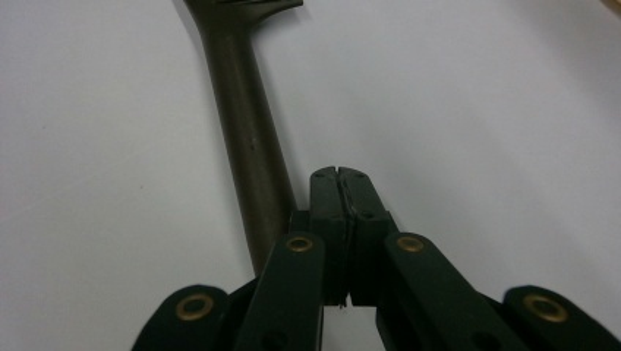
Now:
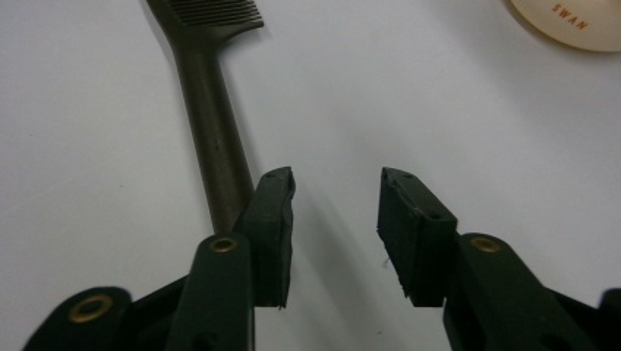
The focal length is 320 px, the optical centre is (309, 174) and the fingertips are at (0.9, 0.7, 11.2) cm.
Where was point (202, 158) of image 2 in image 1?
[234, 158]
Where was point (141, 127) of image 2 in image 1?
[164, 121]
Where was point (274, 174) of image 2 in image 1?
[322, 174]
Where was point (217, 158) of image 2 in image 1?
[252, 159]
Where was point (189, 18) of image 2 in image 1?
out of view
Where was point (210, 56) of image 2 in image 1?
[242, 38]
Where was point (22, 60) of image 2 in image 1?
[36, 44]
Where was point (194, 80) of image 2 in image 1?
[225, 66]
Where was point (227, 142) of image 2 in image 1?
[264, 140]
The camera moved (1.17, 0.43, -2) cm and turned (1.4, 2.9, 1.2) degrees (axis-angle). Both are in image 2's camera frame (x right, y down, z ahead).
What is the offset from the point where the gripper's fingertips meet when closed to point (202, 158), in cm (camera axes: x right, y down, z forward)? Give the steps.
Same point in image 1: (234, 158)
Lens distortion: small
Corrected for the turn = (234, 158) rotated by (-1.4, -2.9, -1.2) degrees = (217, 167)
Disparity in x = 217 - 202 = 15 px
Pixels from centre = 217 - 309 = -92 px
Depth = (focal length × move right - pixels from centre × move ahead) / disparity = (320 × 1.17 - (-92) × (-2)) / 15 = (374.4 - 184) / 15 = 190.4 / 15 = 12.7 cm
Right of the camera = (x - centre x) × depth / focal length = (202 - 309) × 12.7 / 320 = -4.2 cm
Down from the camera = (y - centre y) × depth / focal length = (158 - 174) × 12.7 / 320 = -0.6 cm
Offset = (right, down, depth) - fingertips = (-4.2, -0.6, 12.7) - (0.9, 0.7, 11.2) = (-5.1, -1.3, 1.5) cm
Between the fingers? no
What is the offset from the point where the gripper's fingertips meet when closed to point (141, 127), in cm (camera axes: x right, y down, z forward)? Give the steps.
Same point in image 1: (164, 121)
Lens distortion: small
Corrected for the turn = (164, 121) rotated by (-1.4, -2.9, -1.2) degrees = (144, 131)
Disparity in y = 131 - 127 = 4 px, too small to triangulate
Depth ≈ 14.4 cm
Right of the camera = (x - centre x) × depth / focal length = (141 - 309) × 14.4 / 320 = -7.6 cm
Down from the camera = (y - centre y) × depth / focal length = (127 - 174) × 14.4 / 320 = -2.1 cm
Offset = (right, down, depth) - fingertips = (-7.6, -2.1, 14.4) - (0.9, 0.7, 11.2) = (-8.5, -2.8, 3.2) cm
Between the fingers? no
